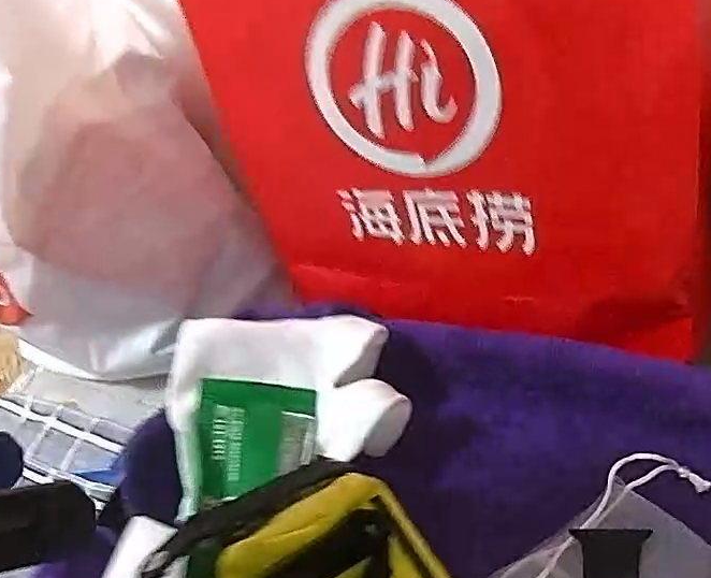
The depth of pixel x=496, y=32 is 22.3 centimetres.
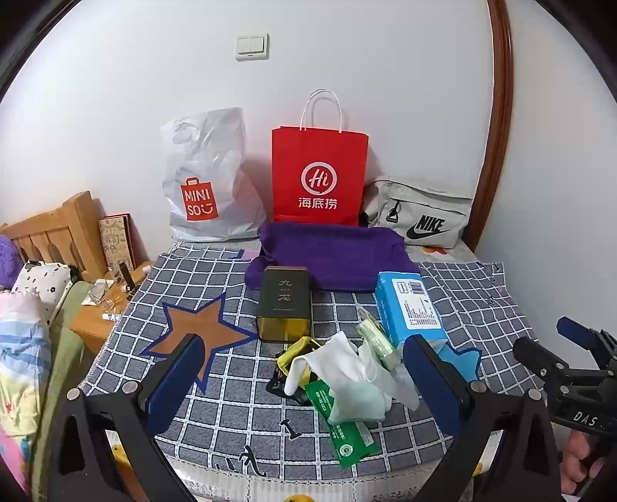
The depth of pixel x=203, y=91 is 48.0 centimetres.
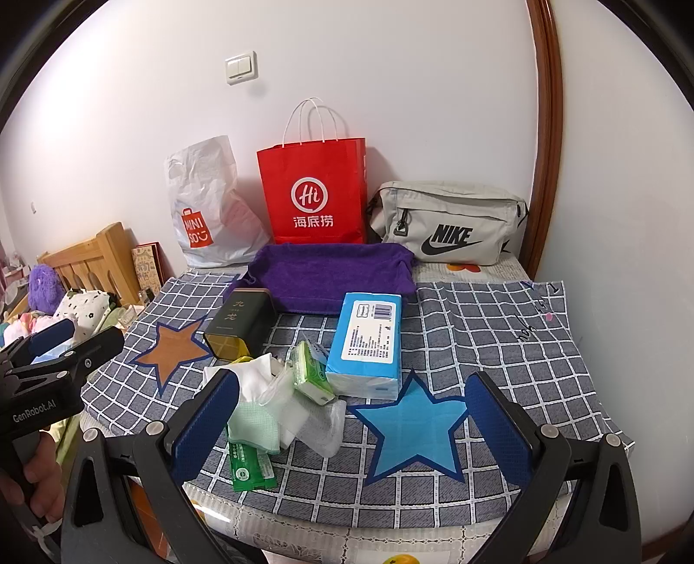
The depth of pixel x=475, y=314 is 45.6 centimetres.
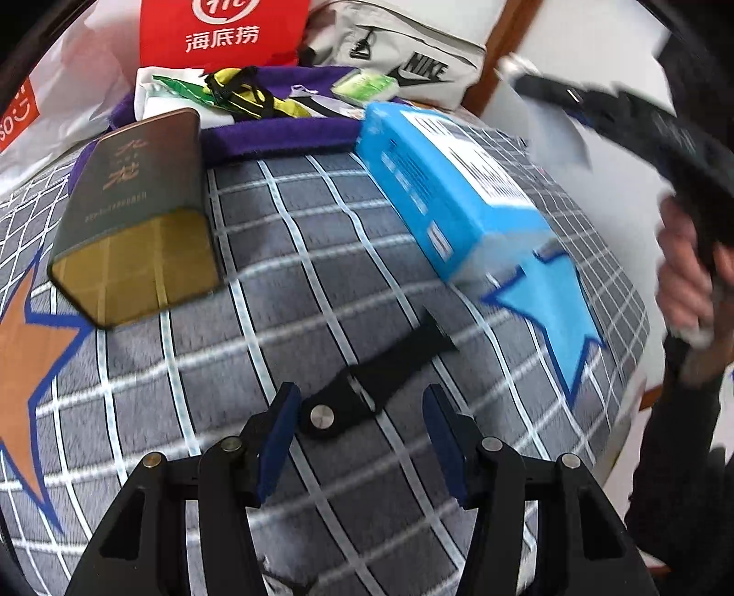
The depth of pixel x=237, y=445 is 7.3 centimetres.
